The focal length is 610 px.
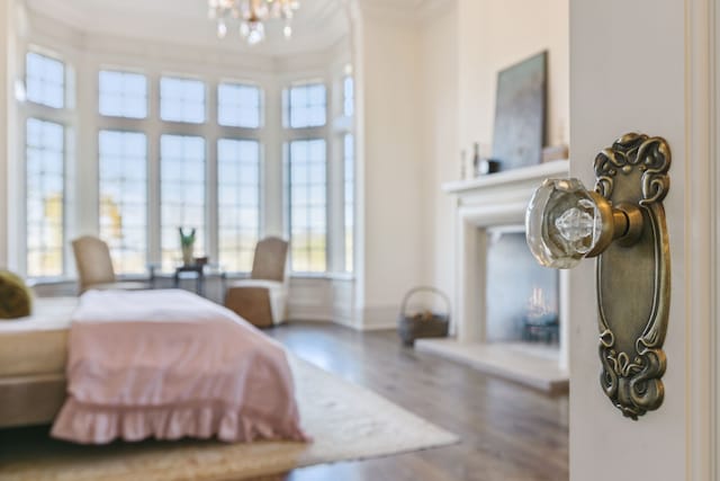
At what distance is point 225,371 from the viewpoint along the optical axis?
2723mm

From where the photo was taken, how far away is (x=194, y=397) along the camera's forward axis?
8.79 ft

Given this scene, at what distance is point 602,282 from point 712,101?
125 mm

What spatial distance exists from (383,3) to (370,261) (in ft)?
8.98

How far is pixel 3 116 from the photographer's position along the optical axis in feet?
17.1

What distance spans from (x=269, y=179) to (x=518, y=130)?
403 cm

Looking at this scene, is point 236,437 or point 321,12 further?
point 321,12

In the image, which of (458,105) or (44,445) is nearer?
(44,445)

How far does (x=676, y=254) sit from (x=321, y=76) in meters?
7.61

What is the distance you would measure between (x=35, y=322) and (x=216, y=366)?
87 cm

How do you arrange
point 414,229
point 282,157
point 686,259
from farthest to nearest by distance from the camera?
point 282,157
point 414,229
point 686,259

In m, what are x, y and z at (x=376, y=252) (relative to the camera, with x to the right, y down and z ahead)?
(0.18, 0.13, 6.54)

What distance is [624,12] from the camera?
38 centimetres

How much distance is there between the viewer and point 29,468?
8.23ft

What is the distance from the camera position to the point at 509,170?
4.72 m

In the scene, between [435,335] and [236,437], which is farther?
[435,335]

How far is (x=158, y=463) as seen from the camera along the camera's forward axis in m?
2.54

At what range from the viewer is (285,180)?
794 cm

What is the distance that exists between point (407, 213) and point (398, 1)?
226cm

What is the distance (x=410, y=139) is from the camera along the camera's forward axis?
670 cm

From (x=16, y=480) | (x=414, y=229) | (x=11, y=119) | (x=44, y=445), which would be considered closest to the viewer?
(x=16, y=480)

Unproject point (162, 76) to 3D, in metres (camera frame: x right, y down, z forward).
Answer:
(-2.45, -2.04, 7.55)

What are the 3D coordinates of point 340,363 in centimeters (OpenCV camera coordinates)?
(-15, 95, 470)
